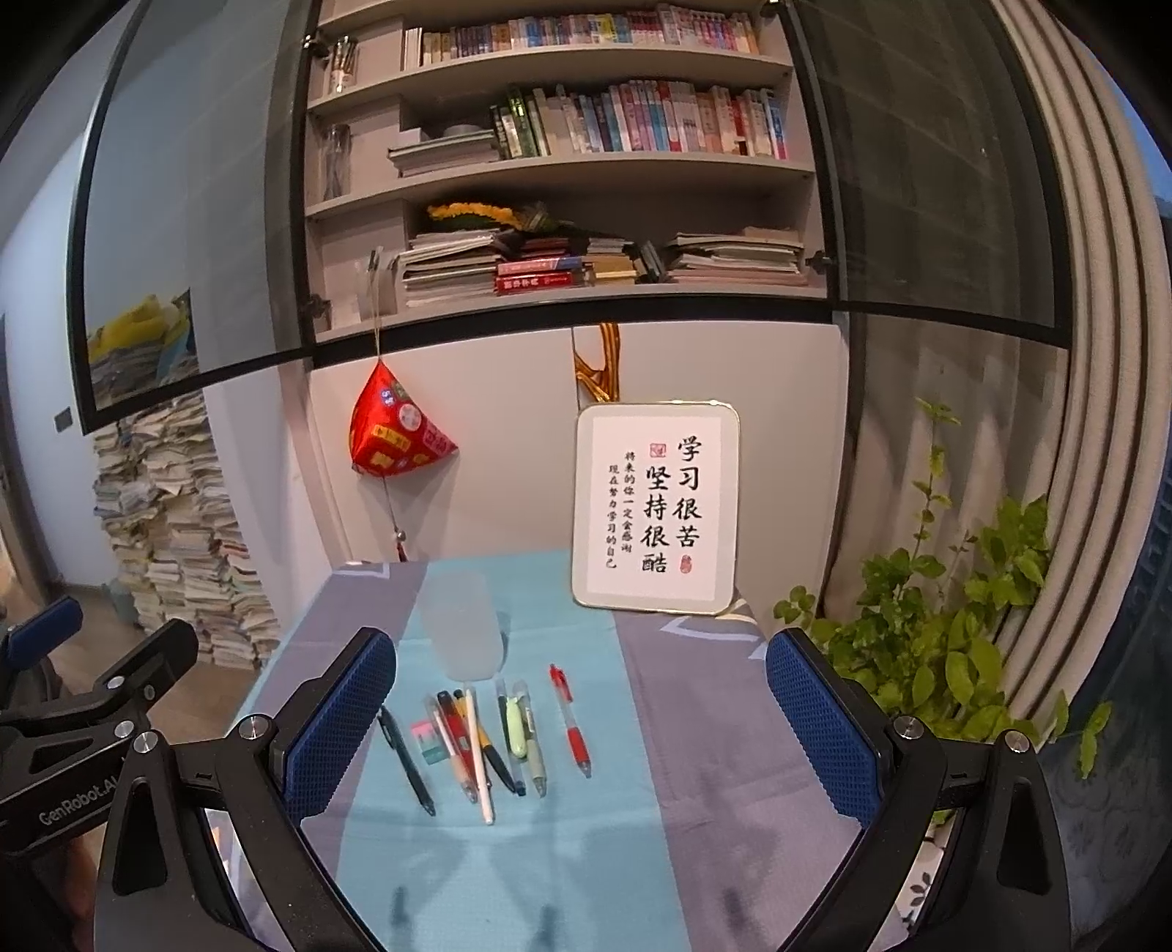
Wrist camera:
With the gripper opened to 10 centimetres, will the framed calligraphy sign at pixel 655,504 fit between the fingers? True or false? False
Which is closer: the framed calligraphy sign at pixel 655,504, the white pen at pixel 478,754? The white pen is closest.
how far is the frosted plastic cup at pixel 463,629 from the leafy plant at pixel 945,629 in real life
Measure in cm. Somewhere around 66.5 centimetres.
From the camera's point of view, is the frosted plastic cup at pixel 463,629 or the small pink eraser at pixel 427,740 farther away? I'd go with the frosted plastic cup.
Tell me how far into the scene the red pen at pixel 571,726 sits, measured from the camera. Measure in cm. It's 36.6 centimetres away.
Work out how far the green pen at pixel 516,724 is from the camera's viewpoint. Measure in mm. About 355 millimetres from the camera.
